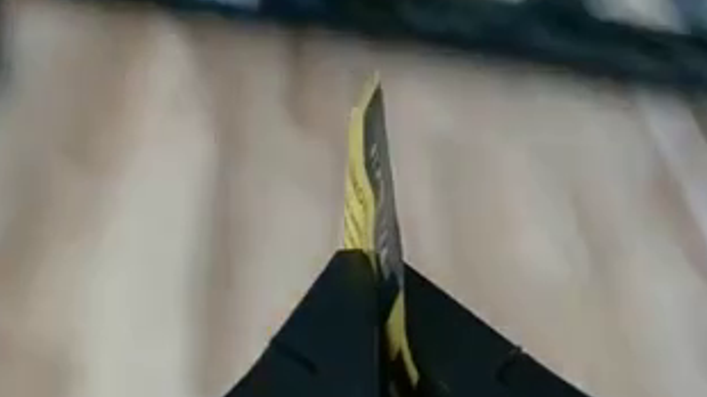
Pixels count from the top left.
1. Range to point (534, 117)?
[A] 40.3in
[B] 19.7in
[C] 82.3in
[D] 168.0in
B
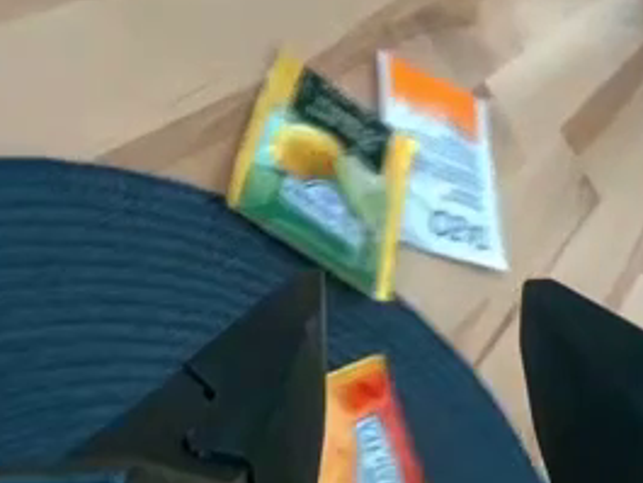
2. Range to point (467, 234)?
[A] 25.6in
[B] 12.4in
B
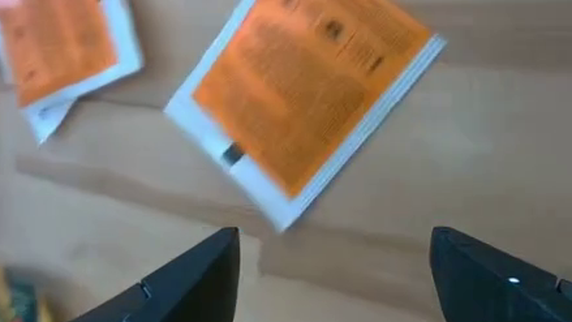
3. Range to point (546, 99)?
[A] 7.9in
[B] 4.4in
B
